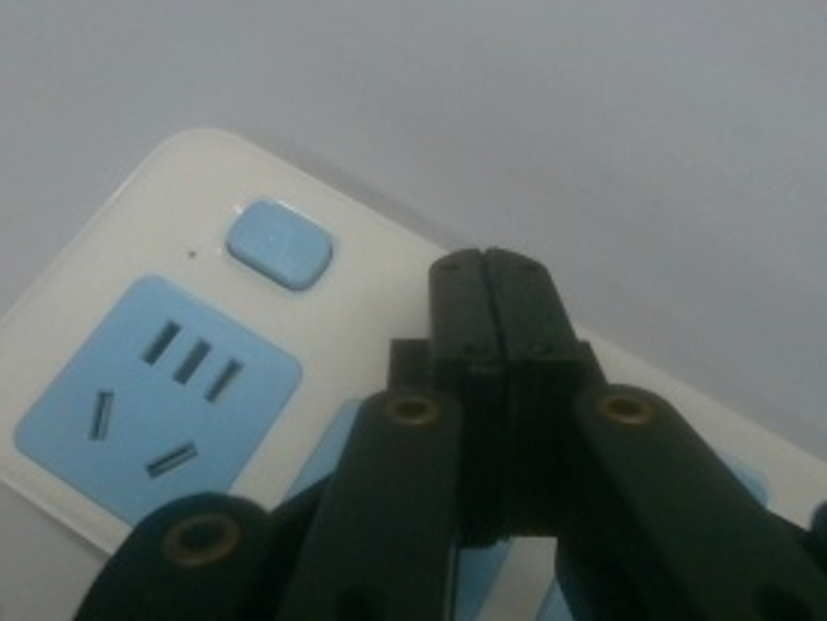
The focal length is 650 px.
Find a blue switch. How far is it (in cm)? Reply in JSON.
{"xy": [277, 244], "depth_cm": 11.7}
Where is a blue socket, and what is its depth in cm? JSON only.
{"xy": [160, 397], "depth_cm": 10.6}
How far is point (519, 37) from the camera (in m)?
0.18
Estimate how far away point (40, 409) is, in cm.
10.4
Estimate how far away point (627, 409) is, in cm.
7.3
